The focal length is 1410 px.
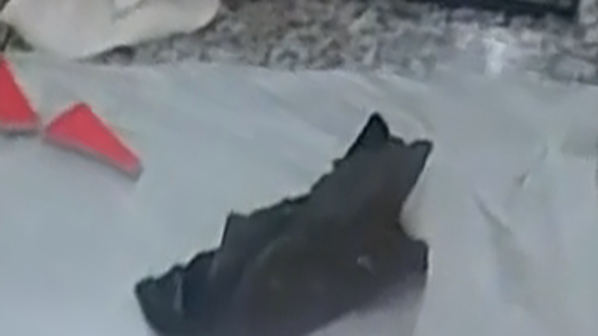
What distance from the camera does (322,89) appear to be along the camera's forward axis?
1.458 ft

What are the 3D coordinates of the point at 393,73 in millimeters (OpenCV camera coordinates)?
(30, -31, 461)

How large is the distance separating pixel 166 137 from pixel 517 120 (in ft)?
0.352

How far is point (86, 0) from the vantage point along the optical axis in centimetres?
48.8

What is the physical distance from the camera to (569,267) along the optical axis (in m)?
0.390

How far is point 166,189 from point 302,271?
6.5 centimetres

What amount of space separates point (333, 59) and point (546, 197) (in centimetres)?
9.4

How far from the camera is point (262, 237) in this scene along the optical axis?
388mm

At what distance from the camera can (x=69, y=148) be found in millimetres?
437

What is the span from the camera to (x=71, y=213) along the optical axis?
16.63 inches

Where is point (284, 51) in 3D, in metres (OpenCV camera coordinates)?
(-0.005, -0.039, 0.472)

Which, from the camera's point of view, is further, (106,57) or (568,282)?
(106,57)

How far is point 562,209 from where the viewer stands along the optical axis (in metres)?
0.406

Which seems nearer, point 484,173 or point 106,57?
point 484,173

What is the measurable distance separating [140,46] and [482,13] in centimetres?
11.5

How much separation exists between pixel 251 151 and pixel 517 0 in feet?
0.370

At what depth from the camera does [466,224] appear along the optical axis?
405 mm

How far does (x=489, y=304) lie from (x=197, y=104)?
0.121 m

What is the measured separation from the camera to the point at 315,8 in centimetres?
48.9

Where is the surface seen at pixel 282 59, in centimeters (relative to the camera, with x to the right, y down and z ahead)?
(-0.5, -3.6, 47.0)
